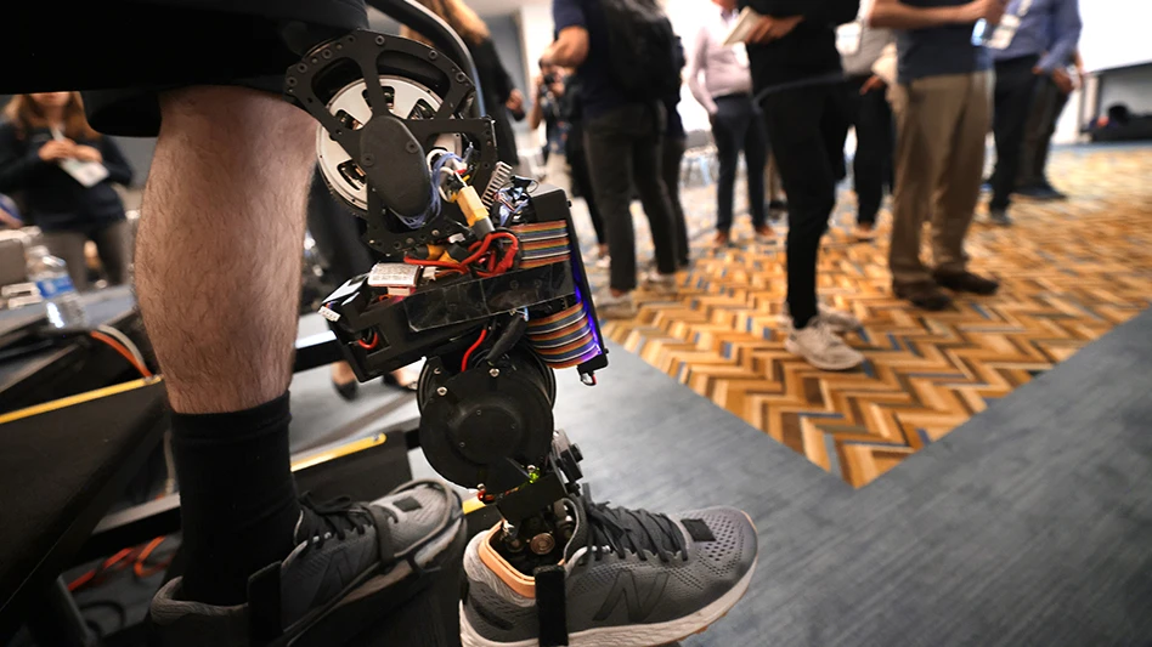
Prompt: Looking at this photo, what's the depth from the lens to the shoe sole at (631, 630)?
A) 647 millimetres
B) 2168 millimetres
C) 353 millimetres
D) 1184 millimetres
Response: A

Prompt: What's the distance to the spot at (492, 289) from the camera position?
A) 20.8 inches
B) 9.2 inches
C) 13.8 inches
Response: A

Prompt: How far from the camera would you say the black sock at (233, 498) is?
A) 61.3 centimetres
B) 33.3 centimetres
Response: A

